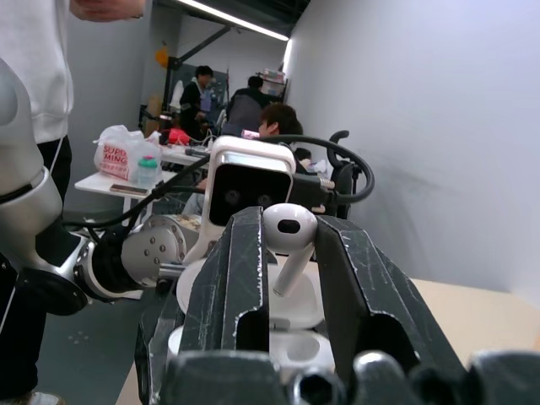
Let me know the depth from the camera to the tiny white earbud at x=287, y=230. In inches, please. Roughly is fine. It's roughly 4 inches from the lens.
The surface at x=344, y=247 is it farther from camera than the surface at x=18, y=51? no
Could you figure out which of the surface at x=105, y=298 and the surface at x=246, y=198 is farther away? The surface at x=105, y=298 lies farther out.
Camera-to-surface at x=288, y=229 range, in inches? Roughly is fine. The camera is 4 inches from the surface at x=288, y=229.
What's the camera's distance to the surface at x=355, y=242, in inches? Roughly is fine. That's 3 inches.
